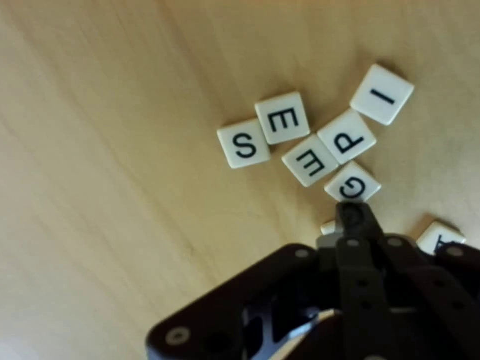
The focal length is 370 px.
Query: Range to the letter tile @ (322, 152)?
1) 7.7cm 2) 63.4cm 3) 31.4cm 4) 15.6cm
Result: 4)
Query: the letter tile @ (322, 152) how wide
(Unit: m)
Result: 0.018m
